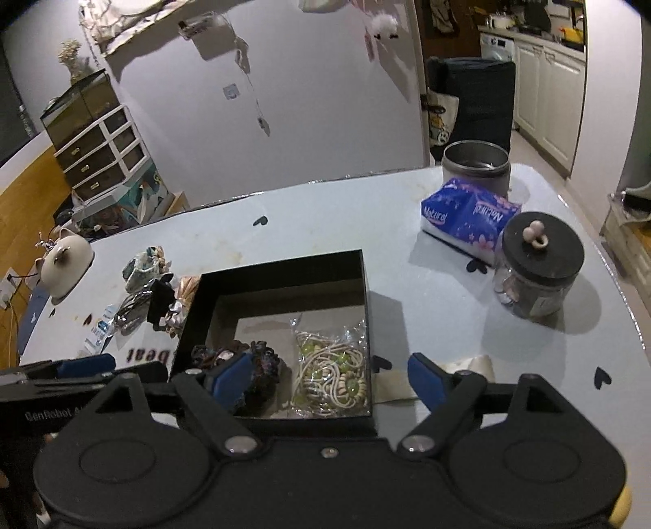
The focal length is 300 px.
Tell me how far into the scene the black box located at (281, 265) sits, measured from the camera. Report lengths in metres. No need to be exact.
About 0.34 metres.
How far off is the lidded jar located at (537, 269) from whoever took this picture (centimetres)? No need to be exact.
Maybe 24 centimetres.
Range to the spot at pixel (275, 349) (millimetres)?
It's 339 millimetres away.
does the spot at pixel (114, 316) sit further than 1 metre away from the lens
No
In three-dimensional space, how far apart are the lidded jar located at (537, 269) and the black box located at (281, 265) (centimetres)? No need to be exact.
I get 27 centimetres.
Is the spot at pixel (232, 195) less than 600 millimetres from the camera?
No
